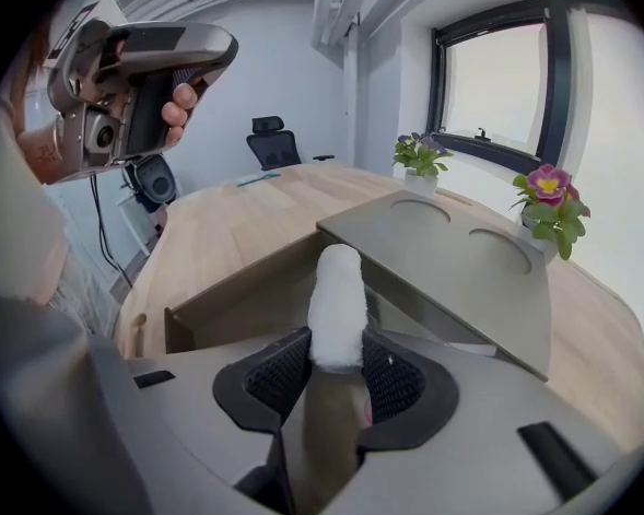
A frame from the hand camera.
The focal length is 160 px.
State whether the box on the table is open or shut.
The box is open.

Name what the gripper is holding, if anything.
A white, fuzzy, rounded object

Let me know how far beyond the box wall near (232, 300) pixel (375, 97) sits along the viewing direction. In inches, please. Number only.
36.4

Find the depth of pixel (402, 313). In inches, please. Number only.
5.3

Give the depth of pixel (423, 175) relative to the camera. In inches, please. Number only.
9.5

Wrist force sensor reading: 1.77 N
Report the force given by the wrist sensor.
The wrist force sensor reads 1.77 N.

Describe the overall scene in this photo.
A gripper with black textured fingers is in use over a light wooden table, with a grey box in front of it and two potted flowering plants nearby. On the left, a person's hand holds another handheld device. Pale walls, a dark-framed window and a black office chair are in the background.

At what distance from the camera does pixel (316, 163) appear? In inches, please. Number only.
30.0

